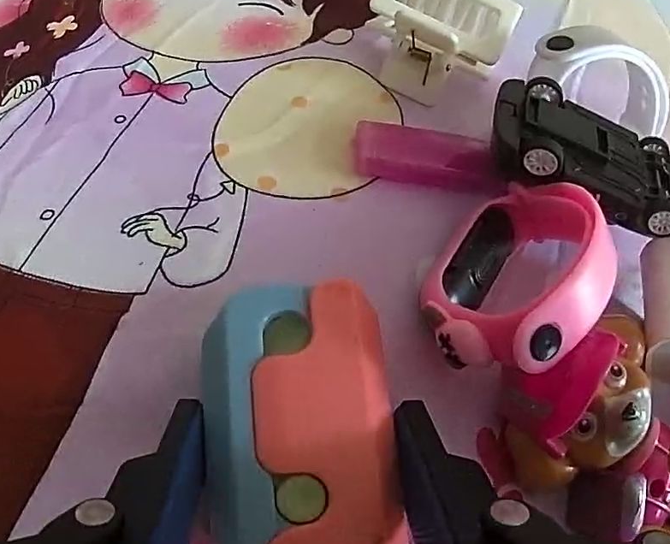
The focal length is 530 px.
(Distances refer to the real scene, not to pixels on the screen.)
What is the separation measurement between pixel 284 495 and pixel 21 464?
0.068 m

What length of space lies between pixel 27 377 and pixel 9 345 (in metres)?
0.011

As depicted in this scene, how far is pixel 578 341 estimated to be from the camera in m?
0.107

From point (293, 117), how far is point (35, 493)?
0.453ft

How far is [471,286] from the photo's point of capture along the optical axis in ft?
0.453

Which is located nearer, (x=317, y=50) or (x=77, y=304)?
(x=77, y=304)

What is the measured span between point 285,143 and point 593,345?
0.361 feet

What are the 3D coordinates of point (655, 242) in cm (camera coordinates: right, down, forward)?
(9.8, -0.9, 13.9)

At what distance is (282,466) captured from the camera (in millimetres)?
102

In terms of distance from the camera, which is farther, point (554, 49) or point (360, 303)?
point (554, 49)

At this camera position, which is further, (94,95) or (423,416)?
(94,95)

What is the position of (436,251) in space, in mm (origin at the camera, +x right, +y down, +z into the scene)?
(30, -6, 154)

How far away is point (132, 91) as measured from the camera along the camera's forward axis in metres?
0.168

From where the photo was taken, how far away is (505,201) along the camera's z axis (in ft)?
0.489

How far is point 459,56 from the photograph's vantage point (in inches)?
6.59

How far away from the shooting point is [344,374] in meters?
0.113

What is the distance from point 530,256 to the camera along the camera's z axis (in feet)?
0.521

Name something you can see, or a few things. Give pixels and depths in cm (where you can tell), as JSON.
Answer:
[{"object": "coral-and-blue case", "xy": [311, 435], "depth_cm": 10.5}, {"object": "cream clip", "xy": [448, 21], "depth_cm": 17.8}, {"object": "magenta block", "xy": [410, 153], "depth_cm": 16.1}, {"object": "black toy car", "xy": [596, 153], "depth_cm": 13.7}, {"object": "white band", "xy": [595, 50]}, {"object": "pink watch", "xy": [519, 265], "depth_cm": 15.6}]
